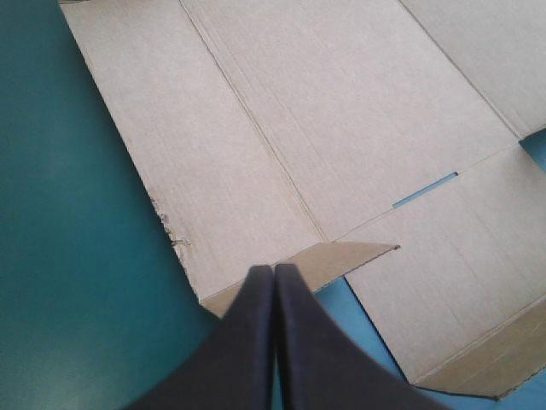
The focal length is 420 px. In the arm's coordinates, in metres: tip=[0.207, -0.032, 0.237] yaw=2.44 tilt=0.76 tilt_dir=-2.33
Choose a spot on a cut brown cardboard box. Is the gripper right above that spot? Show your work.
Cut brown cardboard box: at (277, 121)
Spot straight below the gripper: (260, 332)
Error right in the picture ≈ 0.017 m
Error up in the picture ≈ 0.157 m
Picture right, in the arm's axes = (cos(yaw), sin(yaw)) = (cos(2.44), sin(2.44)) = (-0.764, 0.645)
Picture up, in the arm's axes = (-sin(yaw), cos(yaw)) = (-0.645, -0.764)
Move = error right × picture right + error up × picture up = 0.017 × (-0.764, 0.645) + 0.157 × (-0.645, -0.764) = (-0.114, -0.109) m
Goal = tip + move = (0.207, -0.032) + (-0.114, -0.109) = (0.093, -0.141) m
Length of the move = √((-0.114)² + (-0.109)²) = 0.158 m
Lined up (within 0.02 m)? 0.158 ≥ 0.02, so no
